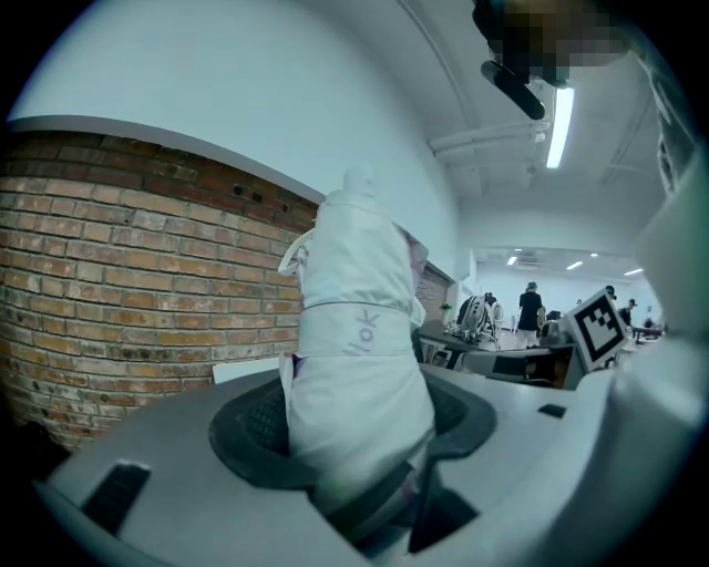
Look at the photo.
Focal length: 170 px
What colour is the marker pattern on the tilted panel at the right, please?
Black and white
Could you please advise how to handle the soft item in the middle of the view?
Grip it gently and keep it upright
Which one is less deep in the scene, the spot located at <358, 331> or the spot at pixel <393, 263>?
the spot located at <358, 331>
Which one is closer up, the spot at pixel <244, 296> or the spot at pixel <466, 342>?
the spot at pixel <244, 296>
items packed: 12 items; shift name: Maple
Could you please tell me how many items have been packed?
12 items
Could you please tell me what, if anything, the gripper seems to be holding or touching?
A white, cloth-like wrapped bundle
